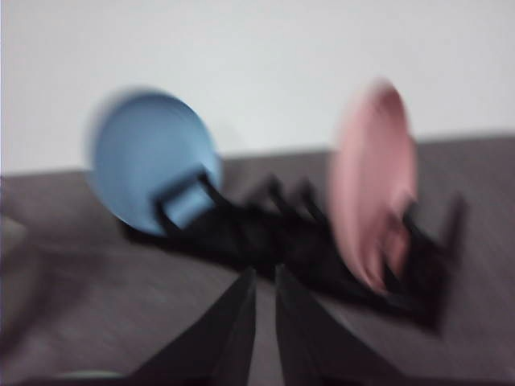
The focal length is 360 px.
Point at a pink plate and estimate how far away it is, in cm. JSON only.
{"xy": [372, 170], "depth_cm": 37.4}
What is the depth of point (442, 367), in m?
0.29
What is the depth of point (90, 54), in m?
0.70
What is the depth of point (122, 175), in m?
0.46
